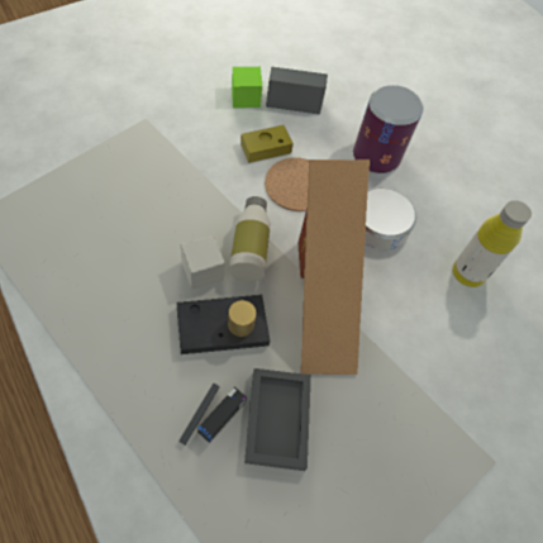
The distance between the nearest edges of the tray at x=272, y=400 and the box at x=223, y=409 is 0.5 cm.
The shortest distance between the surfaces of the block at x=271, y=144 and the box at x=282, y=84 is 5.3 cm.
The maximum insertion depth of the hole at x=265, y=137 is 0.5 cm.
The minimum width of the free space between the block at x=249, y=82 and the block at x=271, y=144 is 6.4 cm.
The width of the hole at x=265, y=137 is 2.0 cm.
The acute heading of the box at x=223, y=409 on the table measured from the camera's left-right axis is 51 deg.
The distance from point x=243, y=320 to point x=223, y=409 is 10.4 cm.
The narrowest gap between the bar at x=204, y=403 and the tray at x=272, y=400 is 3.8 cm.
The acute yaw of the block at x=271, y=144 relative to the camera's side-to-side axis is 20 deg.
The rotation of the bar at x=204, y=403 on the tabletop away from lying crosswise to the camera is 63 deg.
